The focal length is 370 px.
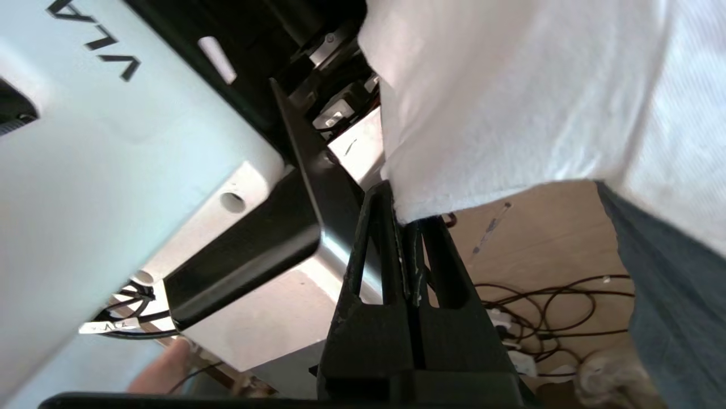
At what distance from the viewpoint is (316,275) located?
7.26 inches

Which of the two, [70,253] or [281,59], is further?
[281,59]

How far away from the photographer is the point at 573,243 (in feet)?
2.909

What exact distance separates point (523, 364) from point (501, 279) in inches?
15.57

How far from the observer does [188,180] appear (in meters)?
0.134

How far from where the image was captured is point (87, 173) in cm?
11.0

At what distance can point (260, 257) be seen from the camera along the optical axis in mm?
192

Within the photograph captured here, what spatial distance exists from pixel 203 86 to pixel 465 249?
91.4 cm

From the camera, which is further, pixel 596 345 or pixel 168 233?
pixel 596 345

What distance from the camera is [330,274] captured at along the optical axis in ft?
0.597

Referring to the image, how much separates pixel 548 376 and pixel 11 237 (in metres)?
1.460

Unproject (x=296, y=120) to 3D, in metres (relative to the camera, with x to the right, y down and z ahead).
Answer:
(-0.038, -0.047, 0.201)

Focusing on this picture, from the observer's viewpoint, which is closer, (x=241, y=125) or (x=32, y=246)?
(x=32, y=246)

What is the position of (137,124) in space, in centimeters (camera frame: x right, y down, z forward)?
(-8.0, -2.9, 12.8)

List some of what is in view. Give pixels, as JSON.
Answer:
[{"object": "garment", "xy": [510, 102]}]

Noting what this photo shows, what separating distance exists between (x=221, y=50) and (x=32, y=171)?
0.089 meters

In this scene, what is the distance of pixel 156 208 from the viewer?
4.77 inches

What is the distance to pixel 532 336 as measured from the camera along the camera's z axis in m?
1.131
